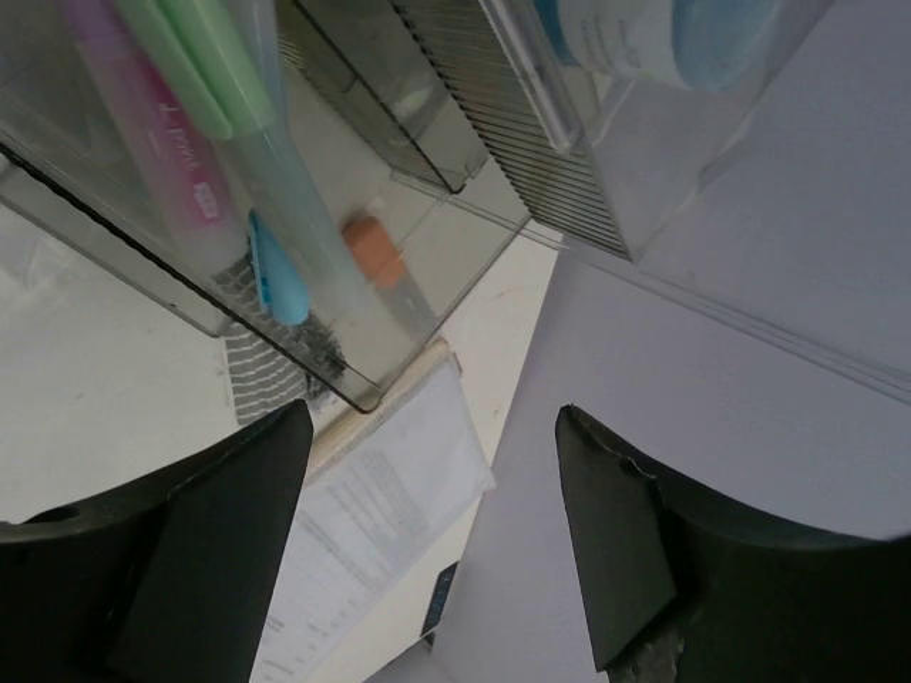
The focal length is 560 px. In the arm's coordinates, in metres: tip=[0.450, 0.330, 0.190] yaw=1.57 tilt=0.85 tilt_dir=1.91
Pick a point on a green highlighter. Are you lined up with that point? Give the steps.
Green highlighter: pixel (191, 39)
Where the gripper would land if lowered straight down: (242, 284)
Gap right in the picture ≈ -0.009 m
Gap up in the picture ≈ 0.083 m
Picture right, in the arm's axes = (cos(yaw), sin(yaw)) = (cos(1.57), sin(1.57)) = (0.001, 1.000)
Picture up, in the arm's axes = (-sin(yaw), cos(yaw)) = (-1.000, 0.001)
Move = gap right × picture right + gap up × picture up = -0.009 × (0.001, 1.000) + 0.083 × (-1.000, 0.001) = (-0.083, -0.009) m
New position = tip + move = (0.450, 0.330) + (-0.083, -0.009) = (0.367, 0.321) m
Distance to move = √((-0.083)² + (-0.009)²) = 0.083 m
Lined up (within 0.02 m)? 0.083 ≥ 0.02, so no
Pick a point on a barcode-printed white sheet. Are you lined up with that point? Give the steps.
Barcode-printed white sheet: pixel (375, 511)
Where the gripper would land if lowered straight down: (242, 284)
Gap right in the picture ≈ 0.087 m
Gap up in the picture ≈ -0.271 m
Picture right, in the arm's axes = (cos(yaw), sin(yaw)) = (cos(1.57), sin(1.57)) = (0.001, 1.000)
Picture up, in the arm's axes = (-sin(yaw), cos(yaw)) = (-1.000, 0.001)
Move = gap right × picture right + gap up × picture up = 0.087 × (0.001, 1.000) + (-0.271) × (-1.000, 0.001) = (0.271, 0.087) m
New position = tip + move = (0.450, 0.330) + (0.271, 0.087) = (0.721, 0.417) m
Distance to move = √(0.271² + 0.087²) = 0.285 m
Lined up (within 0.02 m)? 0.285 ≥ 0.02, so no
